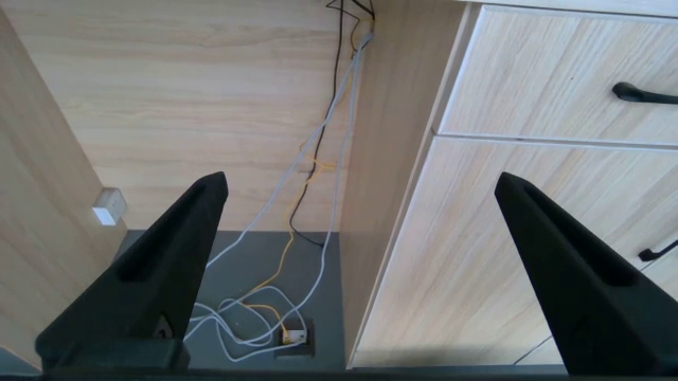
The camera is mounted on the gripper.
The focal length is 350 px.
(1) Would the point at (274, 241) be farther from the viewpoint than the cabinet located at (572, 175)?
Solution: yes
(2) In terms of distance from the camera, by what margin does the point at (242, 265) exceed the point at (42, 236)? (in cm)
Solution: 29.9
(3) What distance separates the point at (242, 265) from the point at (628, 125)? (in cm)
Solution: 98.4
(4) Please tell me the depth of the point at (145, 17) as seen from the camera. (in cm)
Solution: 71.0
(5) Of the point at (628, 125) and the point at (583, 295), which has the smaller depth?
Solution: point at (583, 295)
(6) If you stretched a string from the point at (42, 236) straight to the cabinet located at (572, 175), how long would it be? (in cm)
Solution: 100.5
